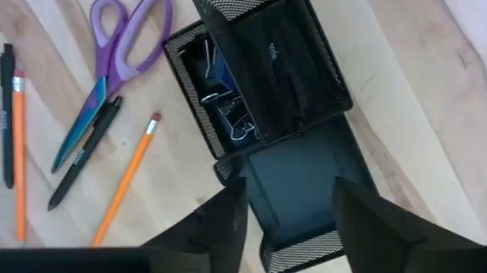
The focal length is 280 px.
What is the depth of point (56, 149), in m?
0.28
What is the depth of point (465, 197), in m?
0.24
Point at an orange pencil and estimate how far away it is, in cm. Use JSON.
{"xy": [18, 75], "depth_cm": 26.5}
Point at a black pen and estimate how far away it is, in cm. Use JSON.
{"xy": [110, 109], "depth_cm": 25.6}
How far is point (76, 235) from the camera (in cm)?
28.8
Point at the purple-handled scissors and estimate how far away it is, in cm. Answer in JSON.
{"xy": [115, 73], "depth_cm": 24.7}
